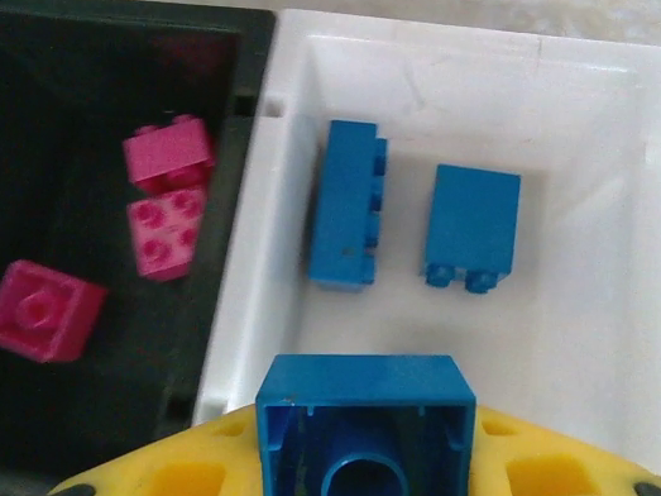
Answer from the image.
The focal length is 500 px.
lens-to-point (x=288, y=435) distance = 8cm
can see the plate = no
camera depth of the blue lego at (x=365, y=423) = 8cm
